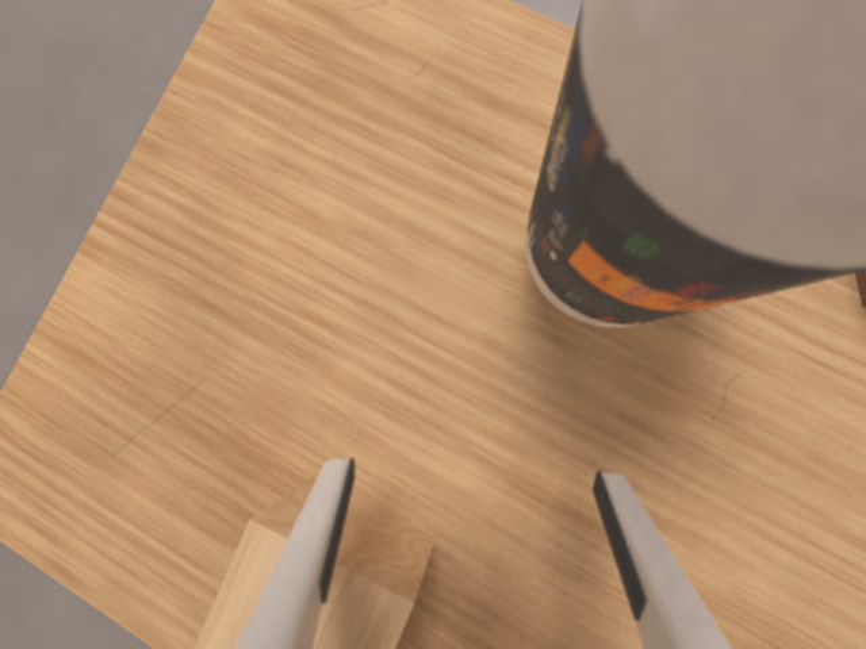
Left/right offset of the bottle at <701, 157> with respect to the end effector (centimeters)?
1.7 cm right

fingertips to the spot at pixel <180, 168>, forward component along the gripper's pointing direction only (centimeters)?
10.1 cm

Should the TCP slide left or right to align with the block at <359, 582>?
Left

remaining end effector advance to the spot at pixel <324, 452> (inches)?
1.7 in

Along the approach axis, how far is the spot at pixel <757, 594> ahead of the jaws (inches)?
0.6 in

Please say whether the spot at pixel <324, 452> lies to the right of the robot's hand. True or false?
False

